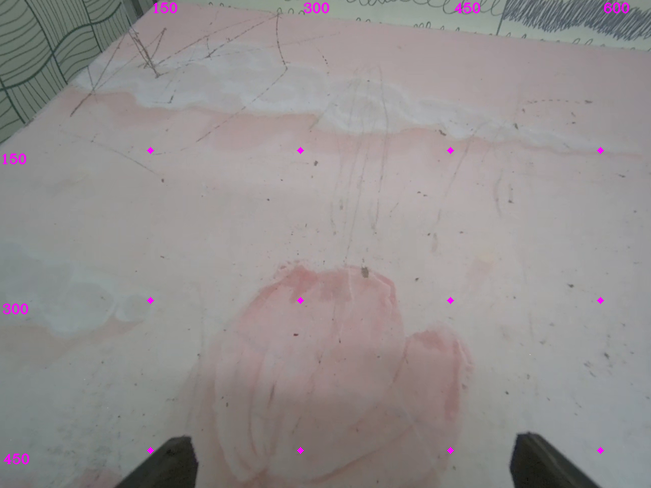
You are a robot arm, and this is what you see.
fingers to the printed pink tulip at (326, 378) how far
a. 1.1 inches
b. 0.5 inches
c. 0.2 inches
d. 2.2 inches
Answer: d
